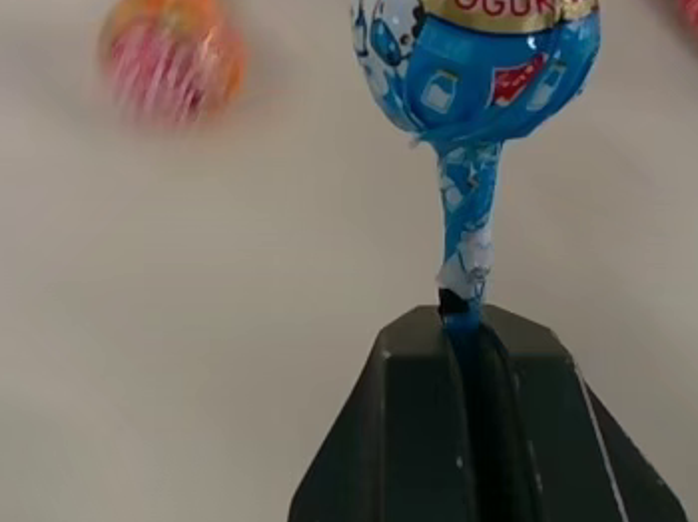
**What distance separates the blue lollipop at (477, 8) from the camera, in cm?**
8

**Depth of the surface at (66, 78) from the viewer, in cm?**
17

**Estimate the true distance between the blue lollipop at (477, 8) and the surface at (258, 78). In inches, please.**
4

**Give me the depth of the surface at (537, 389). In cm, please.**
7

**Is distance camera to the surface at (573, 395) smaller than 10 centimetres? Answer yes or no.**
Yes

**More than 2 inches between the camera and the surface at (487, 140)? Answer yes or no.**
Yes

